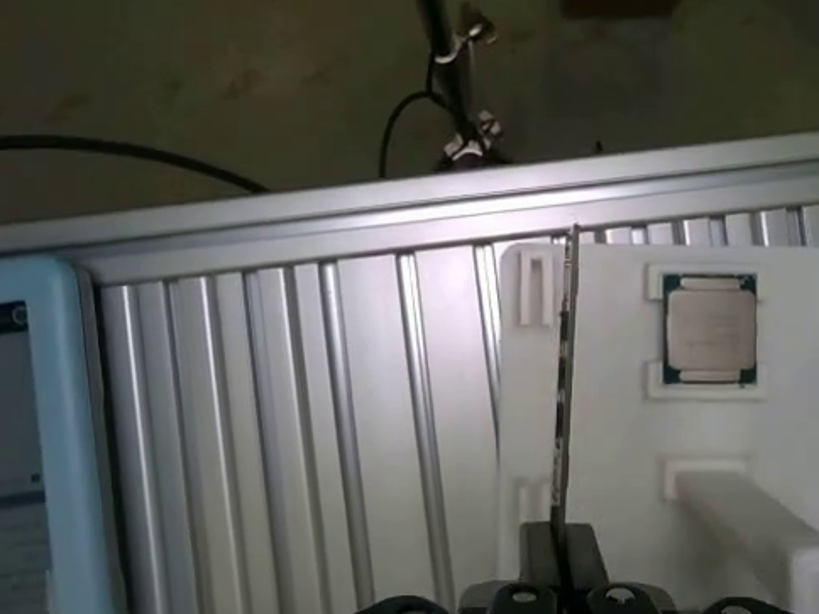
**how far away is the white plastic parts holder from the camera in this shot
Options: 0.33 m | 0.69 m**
0.33 m

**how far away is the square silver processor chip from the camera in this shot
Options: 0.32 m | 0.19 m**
0.32 m

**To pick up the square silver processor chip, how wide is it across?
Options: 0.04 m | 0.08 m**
0.04 m

